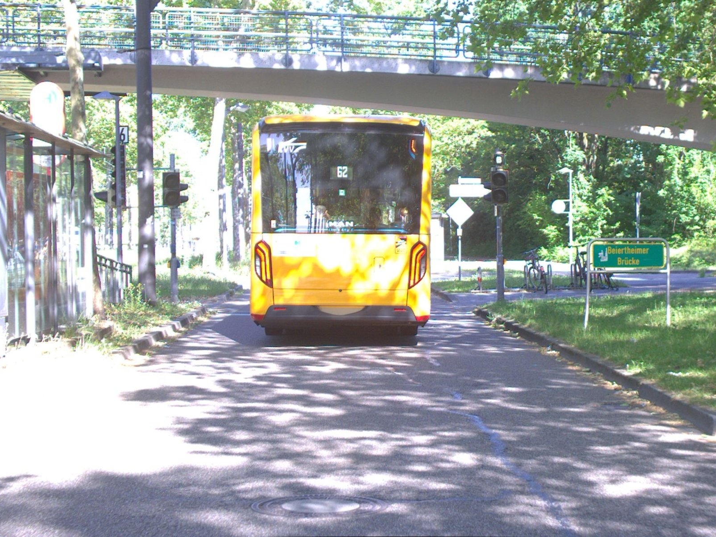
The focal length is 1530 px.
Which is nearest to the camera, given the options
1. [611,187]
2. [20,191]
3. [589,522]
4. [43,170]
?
[589,522]

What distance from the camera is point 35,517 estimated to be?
8.26 m

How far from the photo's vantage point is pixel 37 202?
16863 mm

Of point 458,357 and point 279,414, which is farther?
point 458,357

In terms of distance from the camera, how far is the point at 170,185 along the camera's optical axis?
29452 millimetres

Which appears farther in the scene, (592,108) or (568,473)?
(592,108)

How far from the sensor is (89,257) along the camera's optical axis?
65.2ft

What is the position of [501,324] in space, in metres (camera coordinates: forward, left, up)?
(26.56, -2.50, -0.96)

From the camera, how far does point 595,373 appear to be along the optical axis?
1701 centimetres

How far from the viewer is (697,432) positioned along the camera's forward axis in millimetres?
12094

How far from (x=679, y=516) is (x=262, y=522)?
7.52ft

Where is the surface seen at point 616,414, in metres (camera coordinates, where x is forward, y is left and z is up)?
(13.24, -2.24, -1.25)

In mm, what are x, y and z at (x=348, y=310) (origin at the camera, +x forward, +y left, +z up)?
(21013, 128, -568)

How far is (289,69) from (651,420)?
78.6 feet

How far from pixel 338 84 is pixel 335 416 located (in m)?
23.3

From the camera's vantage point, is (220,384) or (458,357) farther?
(458,357)

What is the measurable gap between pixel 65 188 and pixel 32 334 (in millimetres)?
2594

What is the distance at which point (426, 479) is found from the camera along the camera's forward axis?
9690 mm

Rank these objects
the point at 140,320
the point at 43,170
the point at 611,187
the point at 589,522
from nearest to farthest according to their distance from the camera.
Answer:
the point at 589,522, the point at 43,170, the point at 140,320, the point at 611,187

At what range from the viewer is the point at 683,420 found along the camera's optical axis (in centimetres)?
1278

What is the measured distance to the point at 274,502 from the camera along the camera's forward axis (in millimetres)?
8884

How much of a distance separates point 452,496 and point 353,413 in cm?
432

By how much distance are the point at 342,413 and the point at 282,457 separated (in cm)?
264
